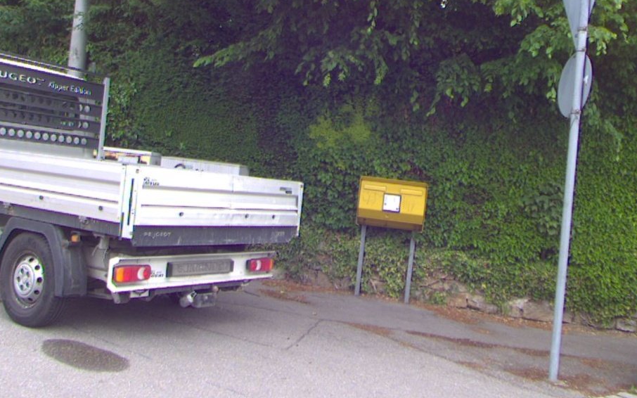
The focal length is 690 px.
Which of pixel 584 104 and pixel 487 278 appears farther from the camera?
pixel 487 278

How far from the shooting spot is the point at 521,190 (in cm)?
888

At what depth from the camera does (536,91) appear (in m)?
8.35

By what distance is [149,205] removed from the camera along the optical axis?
4.94 meters

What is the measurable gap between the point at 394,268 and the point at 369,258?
1.13 feet

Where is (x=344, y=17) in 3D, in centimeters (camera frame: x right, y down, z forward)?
(32, -208, 823)

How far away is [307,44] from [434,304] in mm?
3603

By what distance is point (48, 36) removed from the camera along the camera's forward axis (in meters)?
10.3

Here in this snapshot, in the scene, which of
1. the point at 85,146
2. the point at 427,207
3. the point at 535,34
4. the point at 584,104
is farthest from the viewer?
the point at 427,207

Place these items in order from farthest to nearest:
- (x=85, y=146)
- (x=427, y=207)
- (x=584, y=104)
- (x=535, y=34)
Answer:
(x=427, y=207), (x=85, y=146), (x=535, y=34), (x=584, y=104)

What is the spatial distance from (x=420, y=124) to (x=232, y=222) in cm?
404

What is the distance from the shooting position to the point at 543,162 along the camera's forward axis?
28.9ft

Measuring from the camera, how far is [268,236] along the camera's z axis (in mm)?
6219

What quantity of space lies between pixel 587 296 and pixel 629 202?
1272 mm

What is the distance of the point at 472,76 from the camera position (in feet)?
26.4

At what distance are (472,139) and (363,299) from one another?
240cm

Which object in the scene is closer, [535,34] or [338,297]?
[535,34]

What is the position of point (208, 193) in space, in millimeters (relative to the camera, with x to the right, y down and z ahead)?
(-861, -39, 5459)

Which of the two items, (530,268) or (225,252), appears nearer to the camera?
(225,252)

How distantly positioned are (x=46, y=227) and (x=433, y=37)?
494 centimetres

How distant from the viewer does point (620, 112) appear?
8.92 m

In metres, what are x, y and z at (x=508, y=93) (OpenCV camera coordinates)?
(2.33, -1.25, 8.41)

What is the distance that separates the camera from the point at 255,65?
896cm
